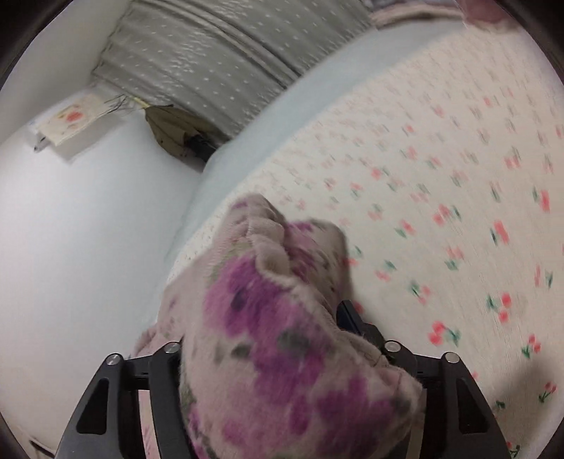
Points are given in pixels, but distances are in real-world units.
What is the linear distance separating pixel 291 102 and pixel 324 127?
1.611ft

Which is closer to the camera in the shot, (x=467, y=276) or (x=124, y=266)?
(x=467, y=276)

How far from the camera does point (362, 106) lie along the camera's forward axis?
10.52 inches

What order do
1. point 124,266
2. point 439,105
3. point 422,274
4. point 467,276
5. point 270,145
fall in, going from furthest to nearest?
1. point 124,266
2. point 270,145
3. point 439,105
4. point 422,274
5. point 467,276

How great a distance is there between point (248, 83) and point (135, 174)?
1.342 metres

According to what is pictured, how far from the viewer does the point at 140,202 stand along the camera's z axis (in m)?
1.474

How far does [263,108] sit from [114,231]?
1.740 metres

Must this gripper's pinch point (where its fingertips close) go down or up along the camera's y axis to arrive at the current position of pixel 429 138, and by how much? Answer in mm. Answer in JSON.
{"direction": "up", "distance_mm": 131}

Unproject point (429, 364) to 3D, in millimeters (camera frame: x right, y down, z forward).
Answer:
(61, 49, 66)

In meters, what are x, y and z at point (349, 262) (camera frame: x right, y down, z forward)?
(0.047, 0.011, 0.147)

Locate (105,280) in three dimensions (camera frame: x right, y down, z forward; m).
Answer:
(-1.158, 0.218, 1.062)

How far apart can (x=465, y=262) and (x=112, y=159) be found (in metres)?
2.158

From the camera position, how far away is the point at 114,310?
40.87 inches

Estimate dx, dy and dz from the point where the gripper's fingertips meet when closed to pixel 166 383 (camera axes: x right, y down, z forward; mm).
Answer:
(-43, 13, -70)

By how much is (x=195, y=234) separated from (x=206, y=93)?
188.2cm

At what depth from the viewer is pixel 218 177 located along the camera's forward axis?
34.29 inches

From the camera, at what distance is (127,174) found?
56.67 inches

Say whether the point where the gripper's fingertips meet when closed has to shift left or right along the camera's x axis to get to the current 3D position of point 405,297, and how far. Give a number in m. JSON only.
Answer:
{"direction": "right", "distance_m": 0.064}

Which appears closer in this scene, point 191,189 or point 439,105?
point 439,105

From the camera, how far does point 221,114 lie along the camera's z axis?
1.872 m

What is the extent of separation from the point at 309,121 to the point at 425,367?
0.464 metres

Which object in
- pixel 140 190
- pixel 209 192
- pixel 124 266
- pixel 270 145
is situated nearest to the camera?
pixel 270 145

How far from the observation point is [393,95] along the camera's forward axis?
0.216 m

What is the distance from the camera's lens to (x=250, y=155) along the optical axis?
64.0 centimetres

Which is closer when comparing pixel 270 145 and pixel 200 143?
pixel 270 145

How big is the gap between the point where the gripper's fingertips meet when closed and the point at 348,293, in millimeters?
42

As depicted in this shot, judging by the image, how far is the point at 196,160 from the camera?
210.1 centimetres
